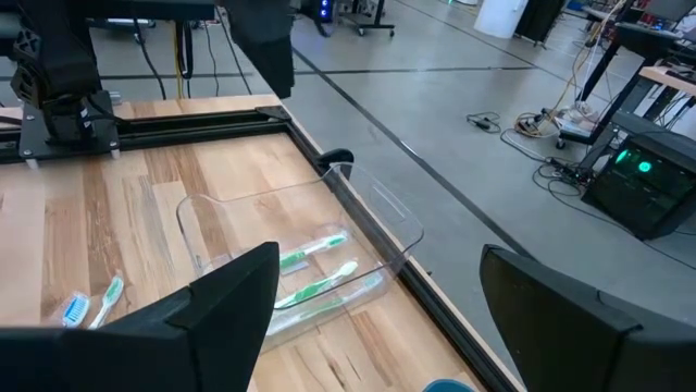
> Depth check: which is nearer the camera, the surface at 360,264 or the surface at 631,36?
The closer one is the surface at 360,264.
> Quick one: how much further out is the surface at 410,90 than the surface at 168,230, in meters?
That's about 2.975 meters.
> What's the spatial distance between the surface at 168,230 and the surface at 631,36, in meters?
Close to 3.426 meters.
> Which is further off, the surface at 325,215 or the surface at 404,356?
That would be the surface at 325,215.
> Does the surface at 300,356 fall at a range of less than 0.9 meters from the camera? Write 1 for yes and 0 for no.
1
